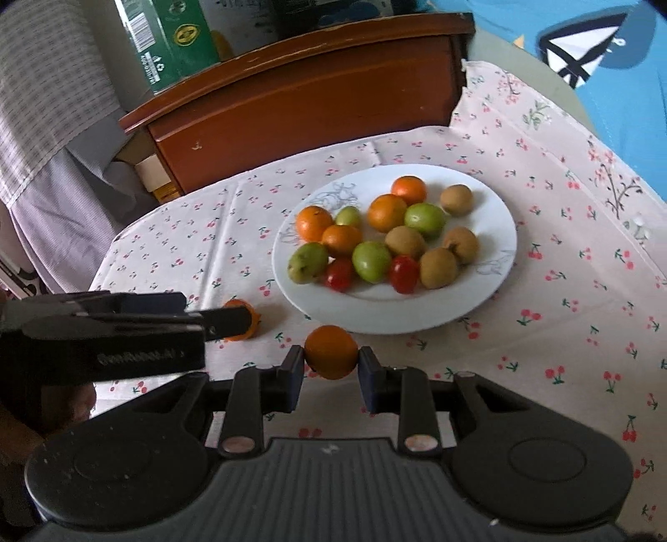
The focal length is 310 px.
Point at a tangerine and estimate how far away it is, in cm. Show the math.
Position in the image: (331, 352)
Edge pixels: (311, 368), (351, 336)
Span in pixels = sqrt((351 - 311)^2 + (368 - 336)^2) = 51 px
Real span: about 2.3 cm
Distance = focal length * real span / span in pixels = 310 * 2.3 / 51 = 14.0 cm
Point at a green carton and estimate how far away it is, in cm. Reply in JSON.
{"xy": [171, 42], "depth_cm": 26.6}
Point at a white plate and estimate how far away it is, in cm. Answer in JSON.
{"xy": [495, 213], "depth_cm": 23.4}
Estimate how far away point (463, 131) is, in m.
0.35
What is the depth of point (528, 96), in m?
0.21
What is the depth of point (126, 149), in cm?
54.7
